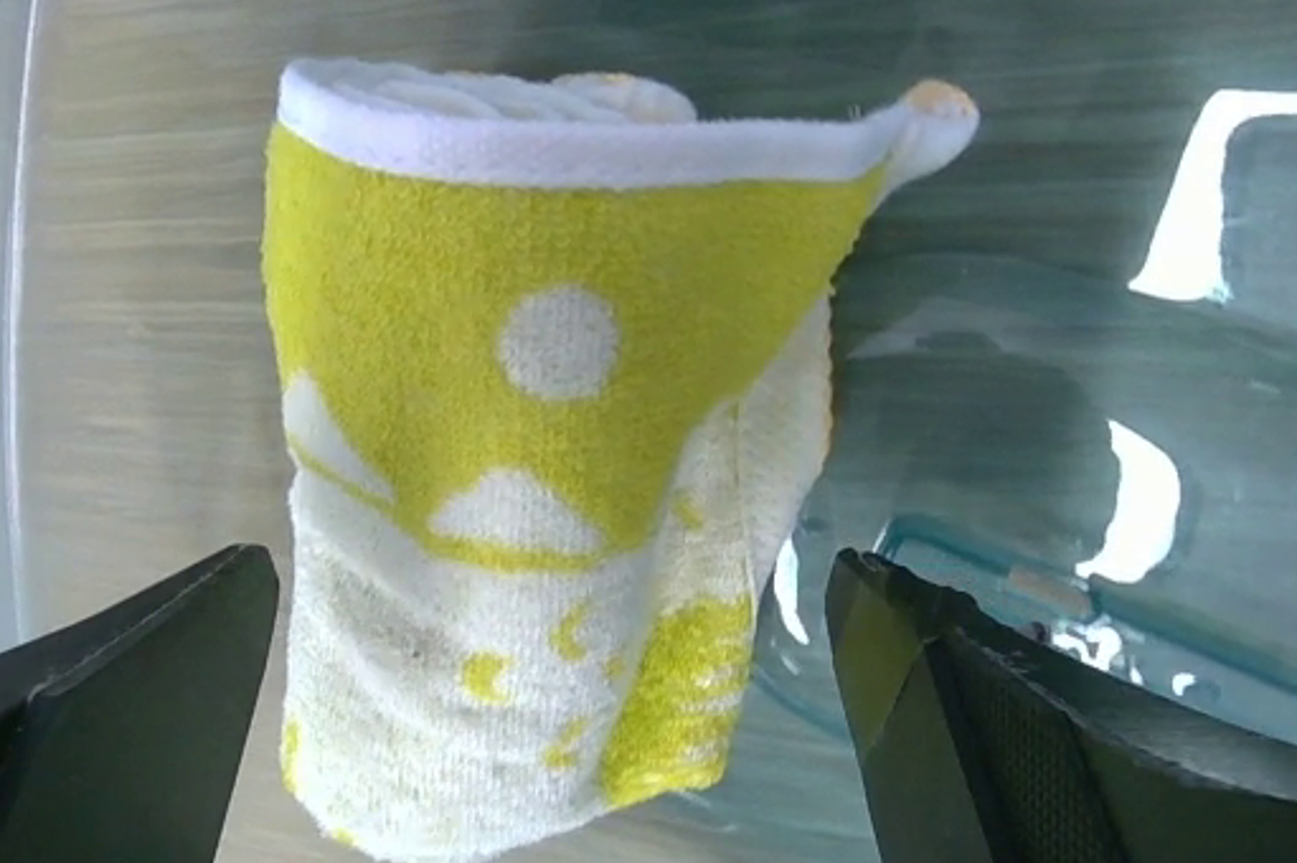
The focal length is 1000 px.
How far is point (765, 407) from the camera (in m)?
0.14
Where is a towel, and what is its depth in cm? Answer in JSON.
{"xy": [552, 313], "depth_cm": 11.6}
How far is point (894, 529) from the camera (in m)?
0.18
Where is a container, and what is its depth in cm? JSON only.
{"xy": [1105, 328], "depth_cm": 15.6}
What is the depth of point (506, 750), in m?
0.15
